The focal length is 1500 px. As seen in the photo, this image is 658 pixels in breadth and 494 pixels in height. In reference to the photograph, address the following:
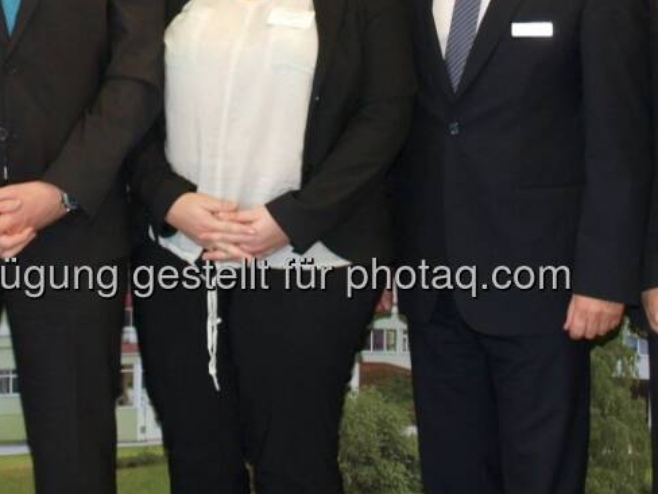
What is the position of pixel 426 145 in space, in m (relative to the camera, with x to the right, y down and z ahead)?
(0.21, -0.22, 3.26)

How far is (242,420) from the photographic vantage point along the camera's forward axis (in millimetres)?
3247

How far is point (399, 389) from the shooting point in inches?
162

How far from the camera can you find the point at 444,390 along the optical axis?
339cm

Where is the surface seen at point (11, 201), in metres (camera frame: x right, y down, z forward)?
(-0.64, -0.09, 2.97)

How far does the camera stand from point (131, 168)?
3191 mm

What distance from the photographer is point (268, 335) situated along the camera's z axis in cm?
314

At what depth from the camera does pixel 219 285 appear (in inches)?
124

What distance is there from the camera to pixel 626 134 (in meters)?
3.12

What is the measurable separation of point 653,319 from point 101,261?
116 centimetres

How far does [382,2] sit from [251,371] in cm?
83

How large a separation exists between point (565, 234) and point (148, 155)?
2.93 ft

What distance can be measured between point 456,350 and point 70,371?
2.79ft

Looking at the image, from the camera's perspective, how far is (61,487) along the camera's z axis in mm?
3181

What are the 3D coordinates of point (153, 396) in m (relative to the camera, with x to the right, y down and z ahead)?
(-0.38, 0.32, 3.25)

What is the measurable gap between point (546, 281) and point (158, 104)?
0.90 metres

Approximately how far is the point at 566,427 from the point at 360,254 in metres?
0.58

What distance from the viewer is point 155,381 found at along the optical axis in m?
3.23
